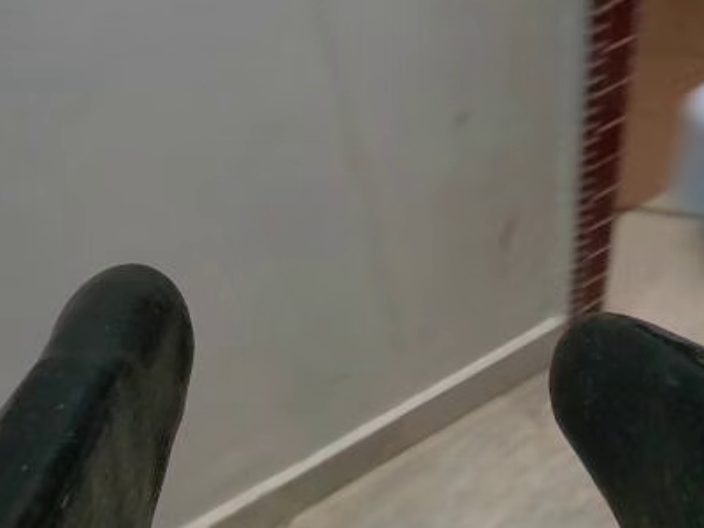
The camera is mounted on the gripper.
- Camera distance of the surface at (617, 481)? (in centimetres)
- 9.0 centimetres
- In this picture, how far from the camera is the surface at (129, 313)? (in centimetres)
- 8.7 centimetres
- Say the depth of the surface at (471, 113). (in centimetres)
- 82.2 centimetres
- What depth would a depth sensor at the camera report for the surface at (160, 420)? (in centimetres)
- 8.7 centimetres
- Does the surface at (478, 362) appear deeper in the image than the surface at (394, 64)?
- yes
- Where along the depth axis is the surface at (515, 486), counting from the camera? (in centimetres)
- 94.4 centimetres
